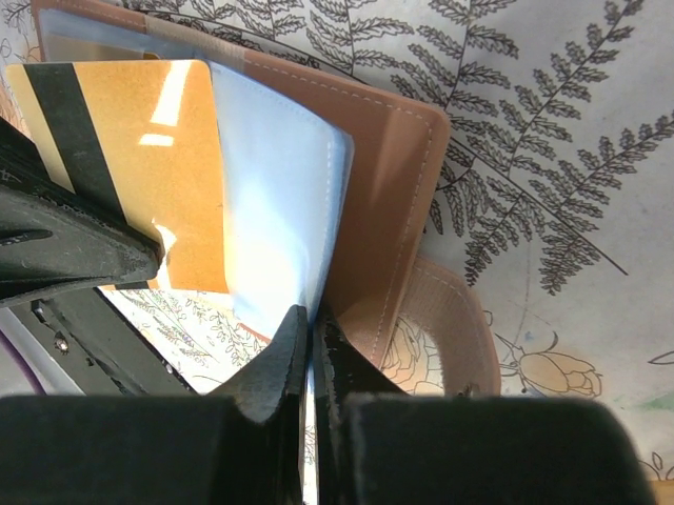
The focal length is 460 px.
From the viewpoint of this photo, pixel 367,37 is 11 cm away.
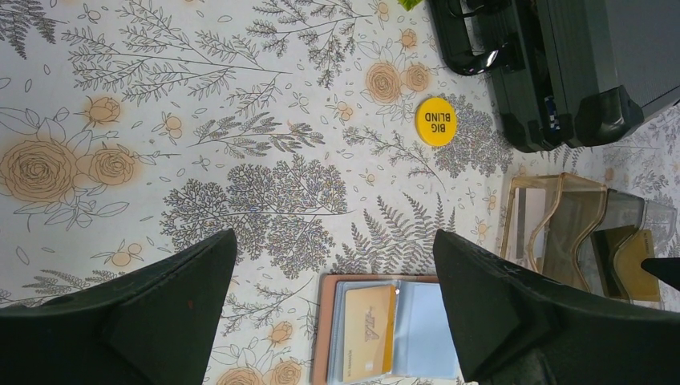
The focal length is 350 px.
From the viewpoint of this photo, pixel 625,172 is 51 cm away.
